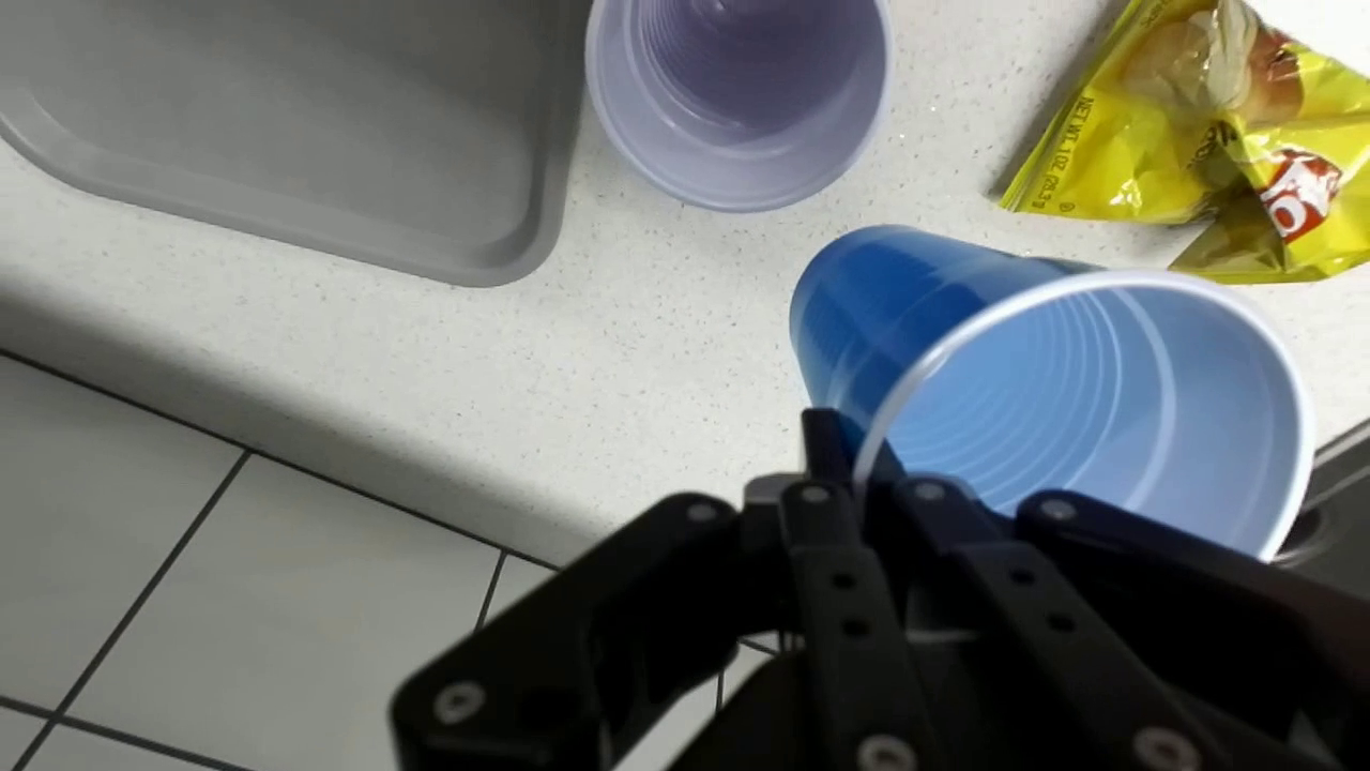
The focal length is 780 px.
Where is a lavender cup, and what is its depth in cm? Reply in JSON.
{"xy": [739, 107], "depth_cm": 29.5}
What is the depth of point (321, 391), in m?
0.53
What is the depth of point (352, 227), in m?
0.44
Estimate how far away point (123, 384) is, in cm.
55.7
